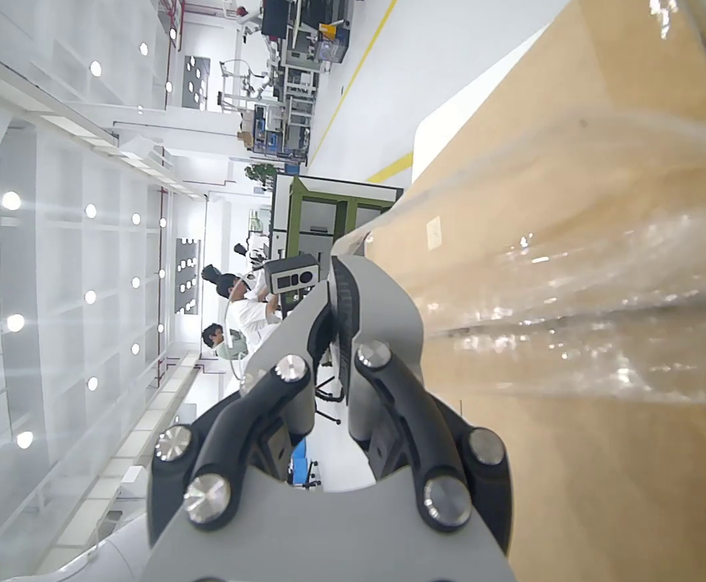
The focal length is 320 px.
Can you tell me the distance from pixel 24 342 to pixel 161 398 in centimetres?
279.5

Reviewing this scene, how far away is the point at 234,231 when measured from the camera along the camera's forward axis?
257.45 inches

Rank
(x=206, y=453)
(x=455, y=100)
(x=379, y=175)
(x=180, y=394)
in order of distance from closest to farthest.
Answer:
(x=206, y=453) < (x=455, y=100) < (x=379, y=175) < (x=180, y=394)

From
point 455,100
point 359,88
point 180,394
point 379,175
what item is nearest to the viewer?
point 455,100

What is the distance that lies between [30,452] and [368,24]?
662.7cm

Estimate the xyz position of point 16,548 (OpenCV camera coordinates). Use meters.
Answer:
(-4.092, 3.172, 3.276)

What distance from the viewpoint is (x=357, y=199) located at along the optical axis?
168.2cm

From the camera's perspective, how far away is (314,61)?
4120 mm

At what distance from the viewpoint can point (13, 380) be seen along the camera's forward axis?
3724 millimetres

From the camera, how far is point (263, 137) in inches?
215.44

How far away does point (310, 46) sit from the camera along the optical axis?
12.467 feet

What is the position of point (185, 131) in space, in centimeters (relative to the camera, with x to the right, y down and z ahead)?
(-299.2, -283.2, 531.0)

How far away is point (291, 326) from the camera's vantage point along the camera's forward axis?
0.10 m

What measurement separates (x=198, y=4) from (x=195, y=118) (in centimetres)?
240.1

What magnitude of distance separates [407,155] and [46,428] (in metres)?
5.87

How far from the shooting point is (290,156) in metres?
5.65

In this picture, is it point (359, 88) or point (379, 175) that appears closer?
point (379, 175)

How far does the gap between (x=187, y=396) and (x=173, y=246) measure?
3.20m

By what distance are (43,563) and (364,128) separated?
643.0 centimetres

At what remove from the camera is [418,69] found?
6.315 ft

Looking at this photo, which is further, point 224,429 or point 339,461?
point 339,461

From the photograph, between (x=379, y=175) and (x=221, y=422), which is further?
(x=379, y=175)

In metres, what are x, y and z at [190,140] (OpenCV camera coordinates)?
(-2.921, -2.688, 5.348)
